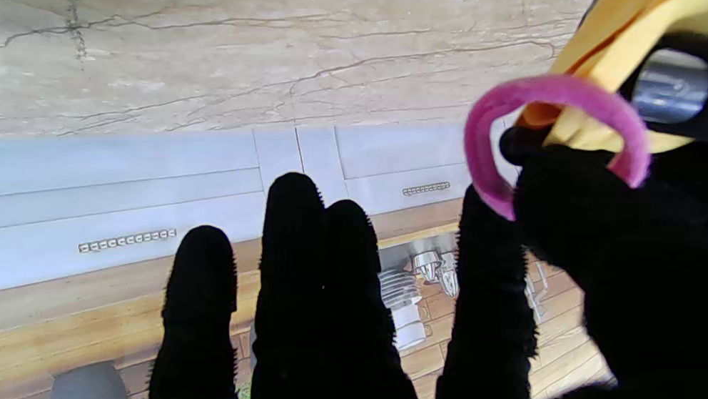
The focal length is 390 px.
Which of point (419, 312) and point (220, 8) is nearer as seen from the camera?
point (220, 8)

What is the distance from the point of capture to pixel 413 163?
0.524 metres

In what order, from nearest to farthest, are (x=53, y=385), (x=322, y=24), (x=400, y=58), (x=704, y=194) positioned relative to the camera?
(x=704, y=194)
(x=322, y=24)
(x=400, y=58)
(x=53, y=385)

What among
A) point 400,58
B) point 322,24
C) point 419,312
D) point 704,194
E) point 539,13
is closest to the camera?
point 704,194

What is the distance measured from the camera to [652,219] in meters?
0.062

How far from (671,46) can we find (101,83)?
0.916 feet

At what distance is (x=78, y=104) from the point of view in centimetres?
27.0

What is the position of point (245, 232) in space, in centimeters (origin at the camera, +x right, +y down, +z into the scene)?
(-11.4, 3.5, 41.7)

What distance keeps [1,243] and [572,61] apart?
418 mm

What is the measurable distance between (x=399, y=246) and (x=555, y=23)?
0.975ft

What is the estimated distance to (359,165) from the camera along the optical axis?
1.598 ft

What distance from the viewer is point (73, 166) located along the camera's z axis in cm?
35.3

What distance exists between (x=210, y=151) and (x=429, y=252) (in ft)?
0.944

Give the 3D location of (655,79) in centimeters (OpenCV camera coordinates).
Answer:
(6.6, -2.6, 8.4)

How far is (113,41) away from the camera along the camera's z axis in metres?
0.198

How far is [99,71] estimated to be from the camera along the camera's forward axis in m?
0.229

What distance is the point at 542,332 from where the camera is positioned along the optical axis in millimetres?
537

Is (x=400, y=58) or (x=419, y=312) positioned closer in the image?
(x=400, y=58)

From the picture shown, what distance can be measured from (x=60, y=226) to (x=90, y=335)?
99mm

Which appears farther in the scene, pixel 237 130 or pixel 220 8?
pixel 237 130

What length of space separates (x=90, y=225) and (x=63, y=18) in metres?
0.237

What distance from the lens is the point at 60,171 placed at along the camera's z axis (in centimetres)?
34.8

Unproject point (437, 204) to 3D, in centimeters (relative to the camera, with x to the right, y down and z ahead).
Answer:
(11.5, 0.7, 53.0)
